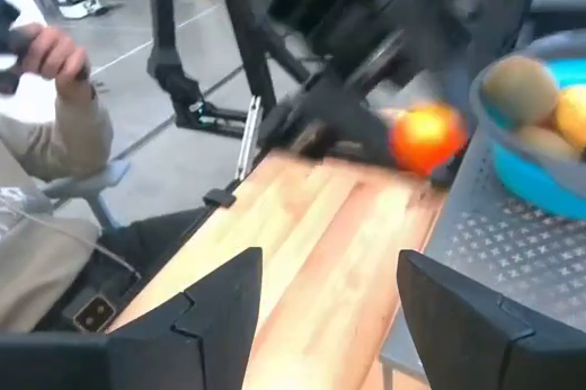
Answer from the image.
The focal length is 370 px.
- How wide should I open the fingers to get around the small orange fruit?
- 3.5 centimeters
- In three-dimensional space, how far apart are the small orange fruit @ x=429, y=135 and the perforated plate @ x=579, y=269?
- 19.0 centimeters
